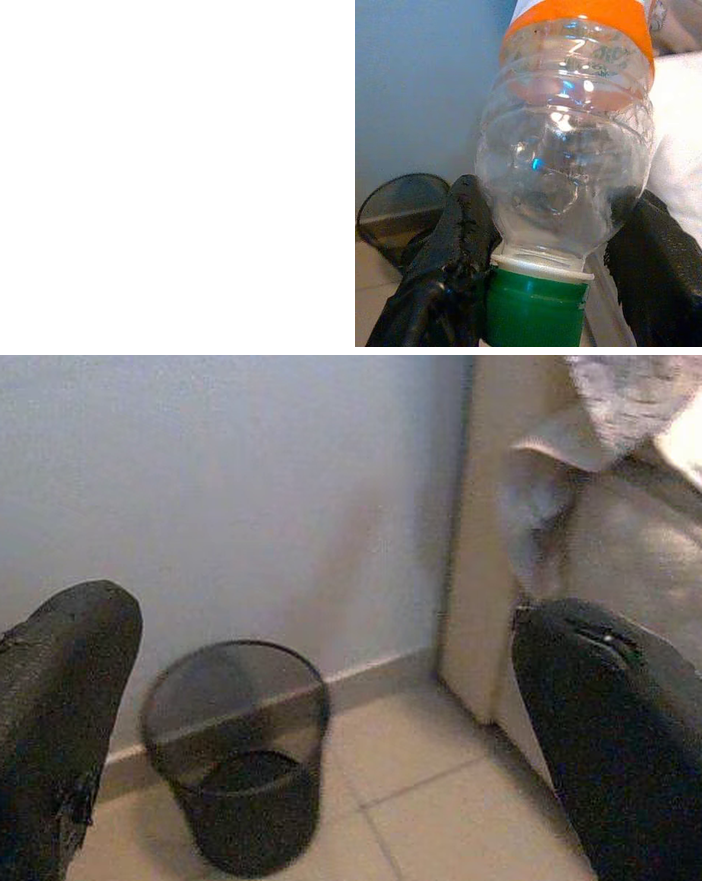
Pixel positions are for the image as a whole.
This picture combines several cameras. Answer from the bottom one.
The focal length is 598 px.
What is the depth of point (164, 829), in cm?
89.4
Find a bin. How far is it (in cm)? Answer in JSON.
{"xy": [235, 752], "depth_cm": 95.2}
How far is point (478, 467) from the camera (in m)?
0.797
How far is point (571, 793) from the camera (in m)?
0.083
